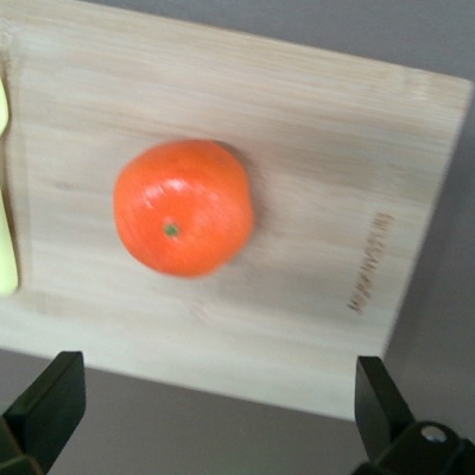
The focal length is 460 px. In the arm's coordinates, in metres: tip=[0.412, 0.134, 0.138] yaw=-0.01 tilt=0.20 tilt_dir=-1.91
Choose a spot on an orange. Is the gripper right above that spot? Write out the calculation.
Orange: at (184, 208)
Going straight down, the gripper lands at: (246, 247)
Offset right in the image ≈ -0.025 m
Offset up in the image ≈ 0.043 m
Image right, in the arm's axes = (cos(yaw), sin(yaw)) = (cos(-0.01), sin(-0.01)) = (1.000, -0.010)
Image up, in the arm's axes = (-sin(yaw), cos(yaw)) = (0.010, 1.000)
Move = offset right × image right + offset up × image up = -0.025 × (1.000, -0.010) + 0.043 × (0.010, 1.000) = (-0.025, 0.043) m
Target = tip + move = (0.412, 0.134) + (-0.025, 0.043) = (0.387, 0.177) m
Distance to move = √((-0.025)² + 0.043²) = 0.050 m
Lined up (within 0.02 m)? 0.050 ≥ 0.02, so no
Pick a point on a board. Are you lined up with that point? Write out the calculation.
Board: at (341, 153)
Going straight down, the gripper lands at: (246, 247)
Offset right in the image ≈ 0.056 m
Offset up in the image ≈ 0.060 m
Image right, in the arm's axes = (cos(yaw), sin(yaw)) = (cos(-0.01), sin(-0.01)) = (1.000, -0.010)
Image up, in the arm's axes = (-sin(yaw), cos(yaw)) = (0.010, 1.000)
Move = offset right × image right + offset up × image up = 0.056 × (1.000, -0.010) + 0.060 × (0.010, 1.000) = (0.057, 0.059) m
Target = tip + move = (0.412, 0.134) + (0.057, 0.059) = (0.469, 0.193) m
Distance to move = √(0.057² + 0.059²) = 0.082 m
Lined up (within 0.02 m)? 0.082 ≥ 0.02, so no
